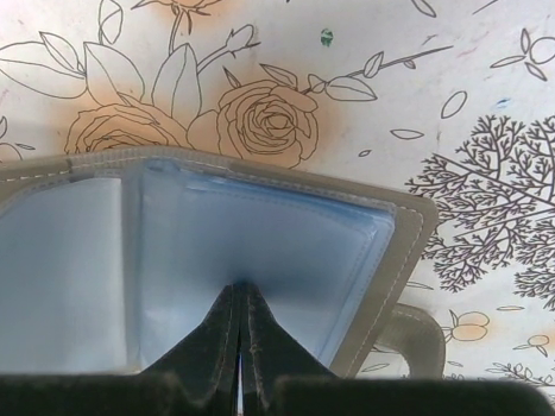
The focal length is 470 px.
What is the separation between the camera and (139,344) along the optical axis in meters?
0.170

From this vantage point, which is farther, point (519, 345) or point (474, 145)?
point (519, 345)

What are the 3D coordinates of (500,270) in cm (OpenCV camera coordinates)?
(6.6, 1.9, 14.2)

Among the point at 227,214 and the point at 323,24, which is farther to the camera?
the point at 227,214

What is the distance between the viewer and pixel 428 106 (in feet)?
0.373

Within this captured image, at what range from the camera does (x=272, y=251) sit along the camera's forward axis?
0.452 feet

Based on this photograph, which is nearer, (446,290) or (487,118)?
(487,118)

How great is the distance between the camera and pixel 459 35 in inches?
4.10

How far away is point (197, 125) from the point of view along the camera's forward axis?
0.122 meters

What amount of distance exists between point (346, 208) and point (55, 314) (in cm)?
10.1

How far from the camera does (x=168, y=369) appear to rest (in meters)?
0.080

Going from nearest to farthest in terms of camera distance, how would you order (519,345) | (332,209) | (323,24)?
(323,24)
(332,209)
(519,345)

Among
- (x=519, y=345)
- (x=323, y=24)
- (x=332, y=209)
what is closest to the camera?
(x=323, y=24)

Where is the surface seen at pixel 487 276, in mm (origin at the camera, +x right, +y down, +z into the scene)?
(63, 21, 143)

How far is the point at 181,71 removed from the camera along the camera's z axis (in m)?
0.114

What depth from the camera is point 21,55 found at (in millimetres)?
114

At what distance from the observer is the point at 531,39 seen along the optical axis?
0.339 feet

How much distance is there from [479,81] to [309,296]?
0.077 metres

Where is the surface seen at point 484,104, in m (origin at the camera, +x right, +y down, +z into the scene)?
(0.048, -0.024, 0.112)

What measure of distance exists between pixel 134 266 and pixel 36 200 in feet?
0.119

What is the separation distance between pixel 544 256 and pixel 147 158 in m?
0.116

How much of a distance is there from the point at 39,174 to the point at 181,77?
1.88 inches

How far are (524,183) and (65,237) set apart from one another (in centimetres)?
12.7
